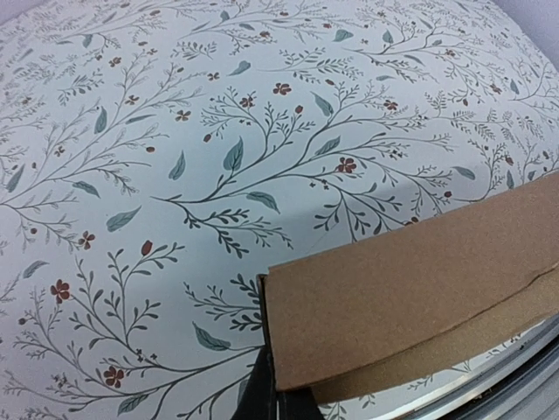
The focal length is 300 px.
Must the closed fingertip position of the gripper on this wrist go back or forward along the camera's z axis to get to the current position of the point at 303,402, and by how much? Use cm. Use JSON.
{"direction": "back", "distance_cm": 3.0}

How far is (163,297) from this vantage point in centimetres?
18.6

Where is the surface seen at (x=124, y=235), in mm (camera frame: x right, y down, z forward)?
(-113, 23, 201)

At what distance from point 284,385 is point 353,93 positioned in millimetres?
259

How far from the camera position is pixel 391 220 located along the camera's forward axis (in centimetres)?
21.4

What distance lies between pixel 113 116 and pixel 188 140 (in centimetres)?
8.8

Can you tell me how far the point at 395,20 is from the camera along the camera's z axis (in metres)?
0.33

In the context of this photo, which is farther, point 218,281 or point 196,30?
point 196,30

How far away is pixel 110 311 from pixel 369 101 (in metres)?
0.28

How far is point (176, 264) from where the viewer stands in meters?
0.20

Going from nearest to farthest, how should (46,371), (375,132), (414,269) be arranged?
1. (414,269)
2. (46,371)
3. (375,132)

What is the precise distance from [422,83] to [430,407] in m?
0.31

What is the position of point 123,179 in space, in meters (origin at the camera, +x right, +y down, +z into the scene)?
(-0.124, -0.021, 0.220)

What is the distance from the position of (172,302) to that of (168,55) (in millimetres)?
251

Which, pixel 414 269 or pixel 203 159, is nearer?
pixel 414 269

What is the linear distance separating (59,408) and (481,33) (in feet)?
2.24

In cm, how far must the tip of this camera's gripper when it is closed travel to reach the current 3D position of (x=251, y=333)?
9.3

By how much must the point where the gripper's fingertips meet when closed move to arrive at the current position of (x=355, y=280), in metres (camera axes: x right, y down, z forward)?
(0.027, -0.027, 0.004)

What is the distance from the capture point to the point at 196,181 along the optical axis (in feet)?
0.72

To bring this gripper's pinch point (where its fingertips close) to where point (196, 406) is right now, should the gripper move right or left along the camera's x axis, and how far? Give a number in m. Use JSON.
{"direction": "left", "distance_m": 0.052}

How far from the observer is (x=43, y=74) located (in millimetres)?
277

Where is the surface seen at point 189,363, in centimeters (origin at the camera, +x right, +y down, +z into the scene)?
(-5.7, 10.2, 16.9)

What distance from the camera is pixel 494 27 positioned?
366 millimetres

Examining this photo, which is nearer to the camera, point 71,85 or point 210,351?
point 210,351

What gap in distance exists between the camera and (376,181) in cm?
22.6

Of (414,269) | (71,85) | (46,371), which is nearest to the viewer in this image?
(414,269)

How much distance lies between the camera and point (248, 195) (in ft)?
0.71
